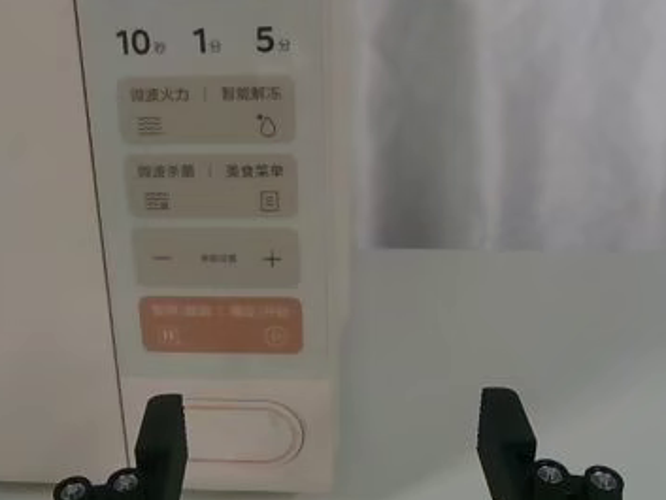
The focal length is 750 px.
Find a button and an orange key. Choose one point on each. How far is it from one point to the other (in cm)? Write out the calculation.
Button: pixel (238, 434), depth: about 28.4 cm
Orange key: pixel (223, 323), depth: about 26.9 cm
Difference across the image: about 4.6 cm
Depth difference = 28.4 - 26.9 = 1.5 cm
Straight-line distance = sqrt(difference across the image^2 + depth difference^2) = sqrt(4.6^2 + 1.5^2) = 4.8 cm
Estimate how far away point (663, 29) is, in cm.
54.3
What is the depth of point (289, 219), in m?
0.255
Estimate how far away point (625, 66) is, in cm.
55.3
